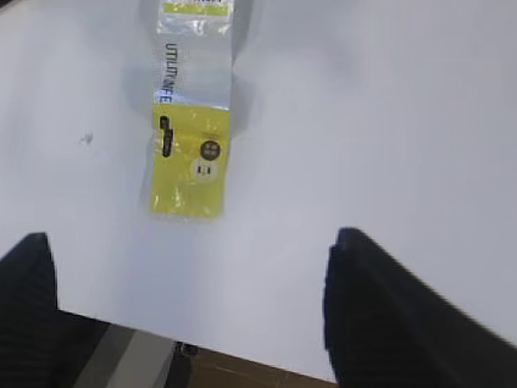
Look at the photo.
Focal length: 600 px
Input: What forward distance along the gripper's pointing direction separates the fingertips from the waste paper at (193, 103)?
A) 0.099 m
B) 0.179 m
Output: B) 0.179 m
Input: Where does the waste paper sit laterally compared with the fingertips?
Output: right 0.007 m
